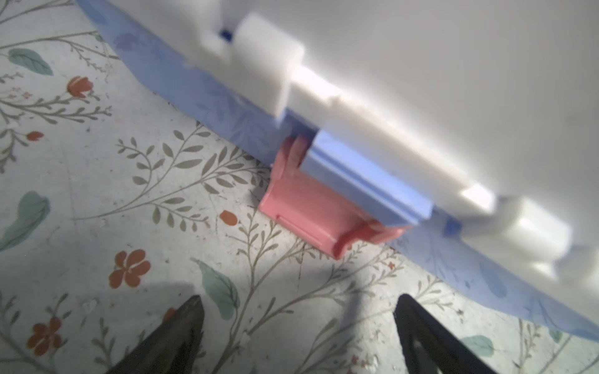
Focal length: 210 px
The three-part move needed to put the fingertips on the small pink latch is 0.1 inches to the right, 1.5 inches up and 0.8 inches forward.
